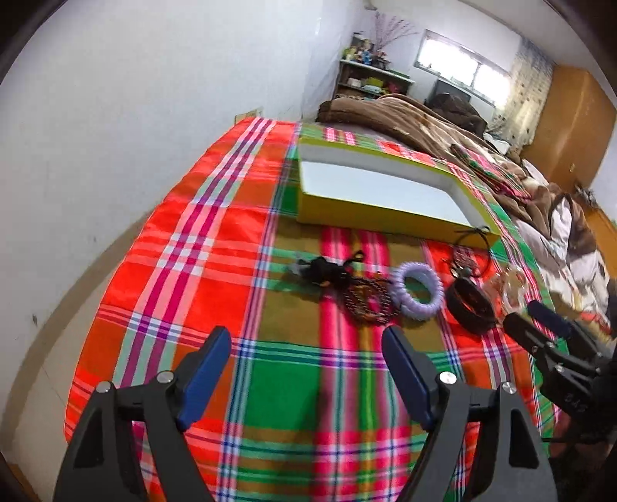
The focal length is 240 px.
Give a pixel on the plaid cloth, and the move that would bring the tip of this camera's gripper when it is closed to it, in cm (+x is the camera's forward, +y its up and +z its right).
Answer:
[192,251], offset (5.3, 4.6, -9.4)

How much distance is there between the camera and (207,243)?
0.19 metres

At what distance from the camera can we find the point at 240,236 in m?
0.20

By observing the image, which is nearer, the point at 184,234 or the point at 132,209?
the point at 184,234

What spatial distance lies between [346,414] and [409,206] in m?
0.26

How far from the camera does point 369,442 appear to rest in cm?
11.2

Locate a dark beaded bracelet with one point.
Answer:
(366, 301)

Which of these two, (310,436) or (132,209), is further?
(132,209)

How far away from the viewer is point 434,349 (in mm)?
162

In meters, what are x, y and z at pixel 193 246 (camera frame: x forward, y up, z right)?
(0.187, 0.016, -0.096)

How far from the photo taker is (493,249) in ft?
0.87

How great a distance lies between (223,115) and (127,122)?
0.51 meters

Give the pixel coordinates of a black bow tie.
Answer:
(324, 270)

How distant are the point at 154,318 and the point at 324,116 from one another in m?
0.58

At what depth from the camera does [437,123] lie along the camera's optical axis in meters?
0.90

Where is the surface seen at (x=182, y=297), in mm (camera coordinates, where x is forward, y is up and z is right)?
(156, -23, -90)

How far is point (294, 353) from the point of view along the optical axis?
0.15 meters

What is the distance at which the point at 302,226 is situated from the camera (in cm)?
22.5

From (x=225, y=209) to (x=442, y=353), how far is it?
0.778 feet

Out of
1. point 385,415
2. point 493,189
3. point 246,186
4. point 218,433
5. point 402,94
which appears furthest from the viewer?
point 402,94
